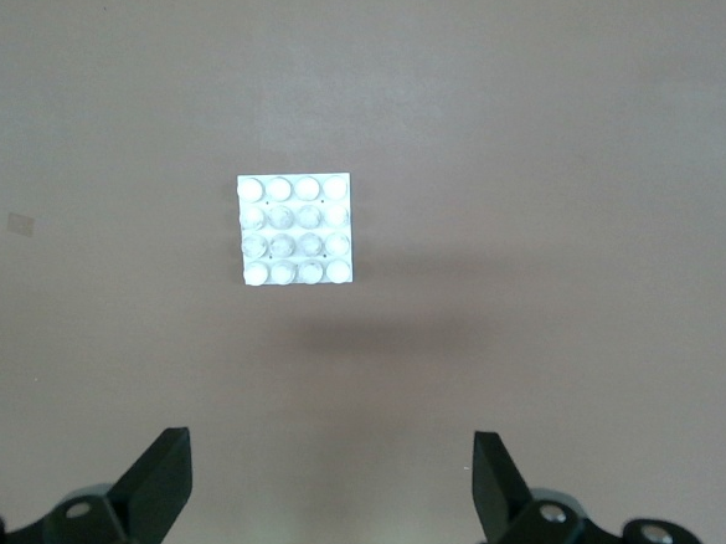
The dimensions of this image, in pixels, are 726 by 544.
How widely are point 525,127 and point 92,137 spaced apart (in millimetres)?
491

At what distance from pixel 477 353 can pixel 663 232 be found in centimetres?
26.6

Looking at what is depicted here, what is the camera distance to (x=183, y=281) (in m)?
0.579

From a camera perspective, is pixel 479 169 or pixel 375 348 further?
pixel 375 348

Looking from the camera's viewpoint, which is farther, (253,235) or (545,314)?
(545,314)

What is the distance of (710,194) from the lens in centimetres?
56.0

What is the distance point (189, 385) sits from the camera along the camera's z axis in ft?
1.991

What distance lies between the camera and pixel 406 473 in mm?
637

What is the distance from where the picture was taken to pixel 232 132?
54.1 cm

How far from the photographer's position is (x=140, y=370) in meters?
0.602

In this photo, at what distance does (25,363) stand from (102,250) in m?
0.181

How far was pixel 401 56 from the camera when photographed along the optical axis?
0.524m

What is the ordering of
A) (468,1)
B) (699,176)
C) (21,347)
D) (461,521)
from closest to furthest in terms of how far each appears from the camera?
(468,1) < (699,176) < (21,347) < (461,521)

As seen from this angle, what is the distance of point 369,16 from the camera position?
515mm

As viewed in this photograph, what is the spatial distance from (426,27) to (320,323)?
14.12 inches

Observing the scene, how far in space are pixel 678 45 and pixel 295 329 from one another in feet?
1.789

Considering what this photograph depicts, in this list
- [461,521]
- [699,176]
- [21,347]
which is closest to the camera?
[699,176]

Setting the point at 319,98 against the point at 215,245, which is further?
the point at 215,245

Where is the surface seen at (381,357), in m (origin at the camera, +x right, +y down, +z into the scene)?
(0.023, 0.106, 0.601)

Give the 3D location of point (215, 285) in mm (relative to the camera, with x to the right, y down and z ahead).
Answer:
(-178, 16, 580)

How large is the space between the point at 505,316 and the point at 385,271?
15.9cm

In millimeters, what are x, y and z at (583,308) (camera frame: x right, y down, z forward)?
(273, 45, 589)

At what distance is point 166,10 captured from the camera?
51.2 cm
